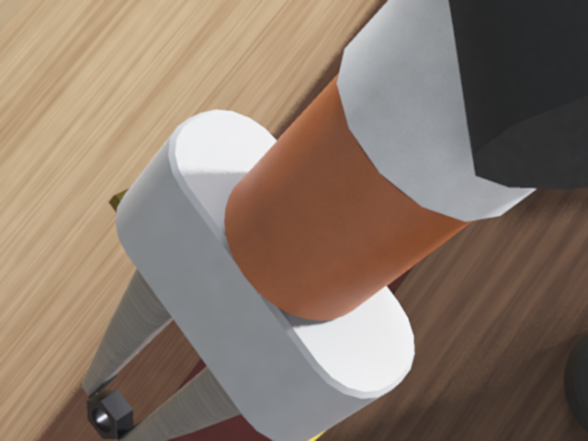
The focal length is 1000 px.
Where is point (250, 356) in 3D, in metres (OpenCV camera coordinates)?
(-0.014, 0.044, 0.325)

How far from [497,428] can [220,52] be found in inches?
14.68

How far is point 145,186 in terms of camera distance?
0.332 meters

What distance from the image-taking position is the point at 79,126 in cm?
57.8

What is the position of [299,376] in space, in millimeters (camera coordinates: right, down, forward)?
(2, 49, 313)

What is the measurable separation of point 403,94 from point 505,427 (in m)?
0.620

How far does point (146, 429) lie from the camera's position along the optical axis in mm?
416

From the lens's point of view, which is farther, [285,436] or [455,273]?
[455,273]

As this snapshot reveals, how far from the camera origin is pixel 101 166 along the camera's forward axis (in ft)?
2.151

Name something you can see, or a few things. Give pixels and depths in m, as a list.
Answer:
- nut [109,414]: 0.433 m

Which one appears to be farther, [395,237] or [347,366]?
[347,366]

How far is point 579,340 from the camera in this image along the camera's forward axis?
2.683 ft

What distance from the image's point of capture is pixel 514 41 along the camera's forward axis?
19.5 cm

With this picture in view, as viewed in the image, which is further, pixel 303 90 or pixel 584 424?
pixel 303 90

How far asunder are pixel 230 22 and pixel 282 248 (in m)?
0.440

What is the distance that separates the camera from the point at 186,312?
33.8 centimetres

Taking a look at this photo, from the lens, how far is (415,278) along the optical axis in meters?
0.835
